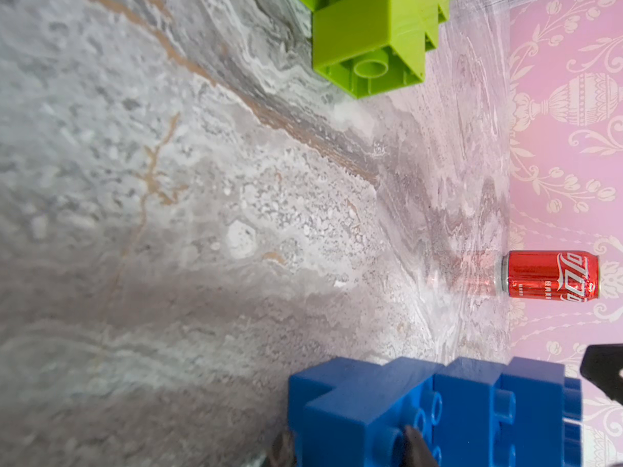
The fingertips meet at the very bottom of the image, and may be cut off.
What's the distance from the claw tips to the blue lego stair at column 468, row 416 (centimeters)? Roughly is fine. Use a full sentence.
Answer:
The blue lego stair at column 468, row 416 is located 4 centimetres from the end effector's fingertips.
